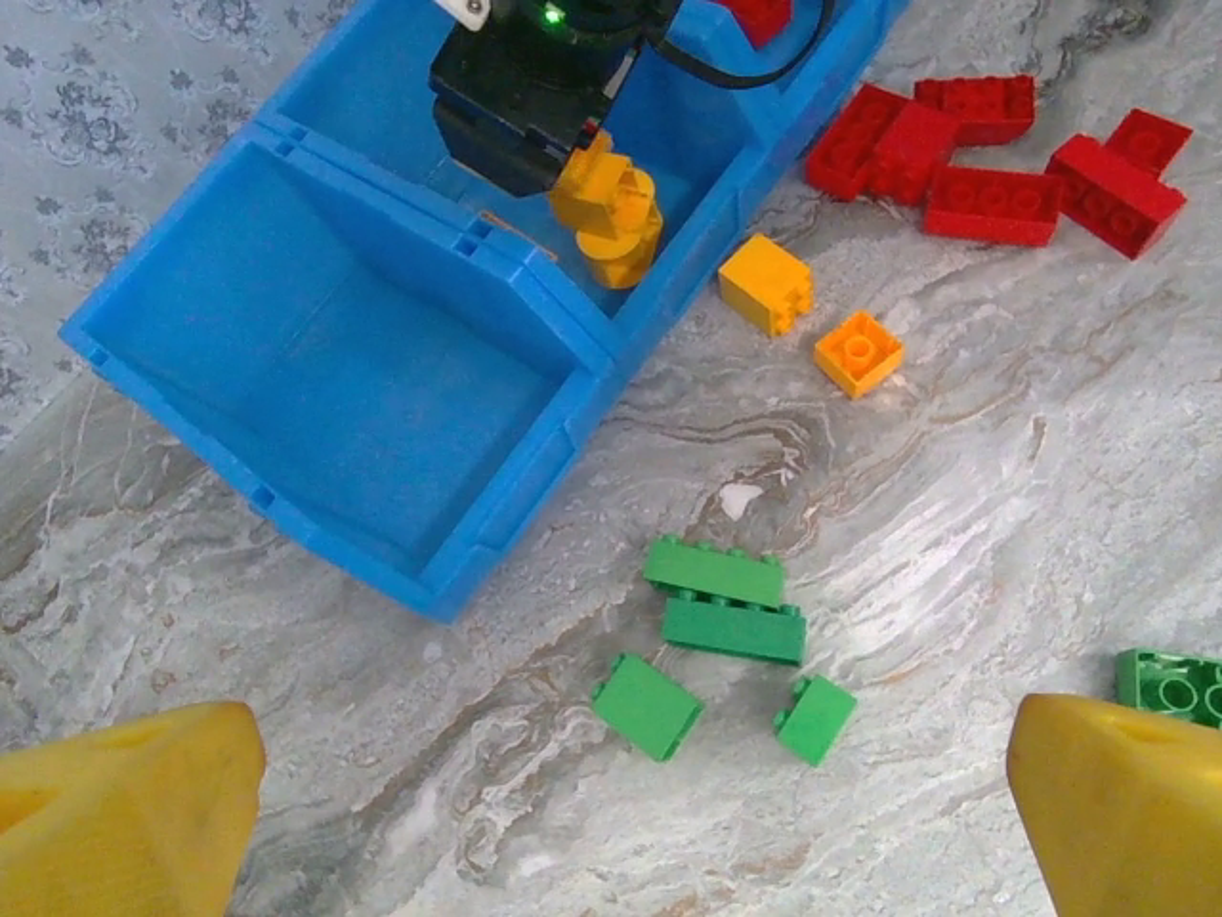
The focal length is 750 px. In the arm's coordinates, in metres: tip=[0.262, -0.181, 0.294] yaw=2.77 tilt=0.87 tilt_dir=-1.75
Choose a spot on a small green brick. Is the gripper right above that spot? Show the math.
Small green brick: pixel (753, 631)
Going straight down, the gripper lands at: (771, 766)
Gap right in the picture ≈ -0.002 m
Gap up in the picture ≈ 0.056 m
Picture right, in the arm's axes = (cos(yaw), sin(yaw)) = (cos(2.77), sin(2.77)) = (-0.932, 0.363)
Picture up, in the arm's axes = (-sin(yaw), cos(yaw)) = (-0.363, -0.932)
Move = gap right * picture right + gap up * picture up = -0.002 * (-0.932, 0.363) + 0.056 * (-0.363, -0.932) = (-0.018, -0.053) m
Goal = tip + move = (0.262, -0.181) + (-0.018, -0.053) = (0.244, -0.234) m
Distance to move = sqrt((-0.018)^2 + (-0.053)^2) = 0.056 m
Lined up (within 0.02 m)? 0.056 >= 0.02, so no
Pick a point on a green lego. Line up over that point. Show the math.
Green lego: pixel (642, 705)
Going straight down, the gripper lands at: (771, 766)
Gap right in the picture ≈ -0.053 m
Gap up in the picture ≈ 0.026 m
Picture right, in the arm's axes = (cos(yaw), sin(yaw)) = (cos(2.77), sin(2.77)) = (-0.932, 0.363)
Picture up, in the arm's axes = (-sin(yaw), cos(yaw)) = (-0.363, -0.932)
Move = gap right * picture right + gap up * picture up = -0.053 * (-0.932, 0.363) + 0.026 * (-0.363, -0.932) = (0.040, -0.043) m
Goal = tip + move = (0.262, -0.181) + (0.040, -0.043) = (0.302, -0.224) m
Distance to move = sqrt(0.040^2 + (-0.043)^2) = 0.059 m
Lined up before moving (within 0.02 m)? 0.059 >= 0.02, so no
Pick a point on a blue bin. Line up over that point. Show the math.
Blue bin: pixel (375, 335)
Going straight down, the gripper lands at: (771, 766)
Gap right in the picture ≈ -0.225 m
Gap up in the picture ≈ 0.253 m
Picture right, in the arm's axes = (cos(yaw), sin(yaw)) = (cos(2.77), sin(2.77)) = (-0.932, 0.363)
Picture up, in the arm's axes = (-sin(yaw), cos(yaw)) = (-0.363, -0.932)
Move = gap right * picture right + gap up * picture up = -0.225 * (-0.932, 0.363) + 0.253 * (-0.363, -0.932) = (0.118, -0.317) m
Goal = tip + move = (0.262, -0.181) + (0.118, -0.317) = (0.380, -0.498) m
Distance to move = sqrt(0.118^2 + (-0.317)^2) = 0.338 m
Lined up before moving (within 0.02 m)? 0.338 >= 0.02, so no
